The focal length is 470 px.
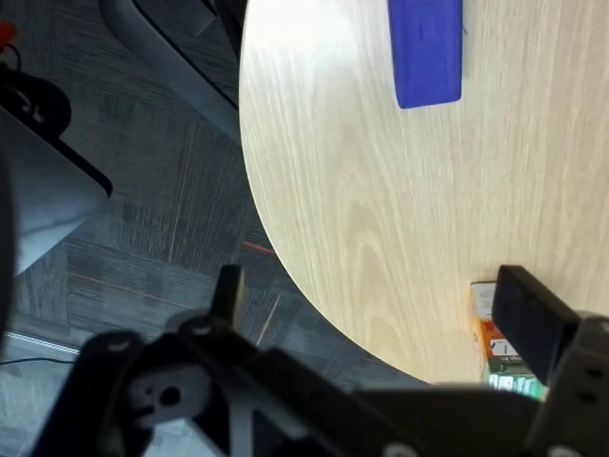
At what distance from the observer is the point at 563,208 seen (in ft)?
1.563

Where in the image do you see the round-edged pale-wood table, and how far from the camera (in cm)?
(352, 202), 48.7 cm

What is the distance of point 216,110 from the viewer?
0.532 metres

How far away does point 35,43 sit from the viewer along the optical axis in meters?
1.165

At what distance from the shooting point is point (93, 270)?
1.707 m

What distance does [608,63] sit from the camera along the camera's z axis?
38.3cm

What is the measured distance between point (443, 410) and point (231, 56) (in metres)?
1.171

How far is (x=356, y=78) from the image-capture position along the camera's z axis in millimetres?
404

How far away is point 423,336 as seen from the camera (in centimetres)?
61.1

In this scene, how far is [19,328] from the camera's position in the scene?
79.21 inches

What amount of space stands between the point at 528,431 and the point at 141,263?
1.705 metres

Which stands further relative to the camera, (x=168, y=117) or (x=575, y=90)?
(x=168, y=117)

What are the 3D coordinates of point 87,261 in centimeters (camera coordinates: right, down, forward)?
(-79.9, 12.0, 167.7)

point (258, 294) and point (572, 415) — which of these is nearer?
point (572, 415)

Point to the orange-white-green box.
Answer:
(495, 340)

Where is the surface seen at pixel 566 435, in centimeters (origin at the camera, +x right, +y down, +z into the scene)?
(4.1, 3.2, 7.5)

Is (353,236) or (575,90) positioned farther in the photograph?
(353,236)

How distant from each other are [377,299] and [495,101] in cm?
26.7

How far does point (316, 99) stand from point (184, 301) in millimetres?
1508
